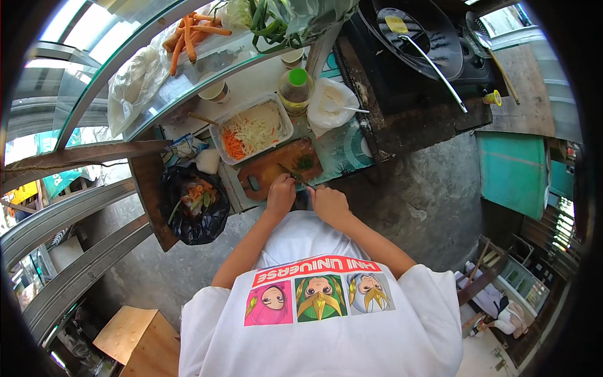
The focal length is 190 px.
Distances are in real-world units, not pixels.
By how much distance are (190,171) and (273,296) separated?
0.434m

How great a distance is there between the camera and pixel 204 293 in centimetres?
29.0

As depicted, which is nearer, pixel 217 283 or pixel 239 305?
pixel 239 305

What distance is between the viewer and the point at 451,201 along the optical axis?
1359 millimetres

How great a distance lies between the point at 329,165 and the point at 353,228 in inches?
8.73

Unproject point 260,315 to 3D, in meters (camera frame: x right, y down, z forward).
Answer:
(-0.044, 0.159, 0.213)

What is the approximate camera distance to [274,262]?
0.397m

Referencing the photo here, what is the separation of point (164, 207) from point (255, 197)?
28.0 centimetres

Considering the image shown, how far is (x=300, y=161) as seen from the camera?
53.7 cm

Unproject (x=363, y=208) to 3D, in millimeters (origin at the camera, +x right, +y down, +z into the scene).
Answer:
(513, 107, 1359)

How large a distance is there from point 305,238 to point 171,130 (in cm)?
49.6

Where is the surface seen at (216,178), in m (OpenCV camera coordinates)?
(-0.225, -0.046, 0.529)

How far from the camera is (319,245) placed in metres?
0.409

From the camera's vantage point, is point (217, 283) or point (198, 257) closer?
point (217, 283)

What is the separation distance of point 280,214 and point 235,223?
1.006 metres

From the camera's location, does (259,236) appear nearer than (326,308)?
No

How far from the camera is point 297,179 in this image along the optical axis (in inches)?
21.13

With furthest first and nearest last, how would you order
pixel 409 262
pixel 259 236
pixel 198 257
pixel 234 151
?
pixel 198 257 → pixel 234 151 → pixel 259 236 → pixel 409 262

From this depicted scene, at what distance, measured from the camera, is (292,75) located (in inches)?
10.98

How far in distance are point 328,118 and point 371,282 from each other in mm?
368

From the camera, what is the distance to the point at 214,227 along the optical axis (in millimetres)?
500

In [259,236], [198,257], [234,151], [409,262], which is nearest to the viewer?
[409,262]

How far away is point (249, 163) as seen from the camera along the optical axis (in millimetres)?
531
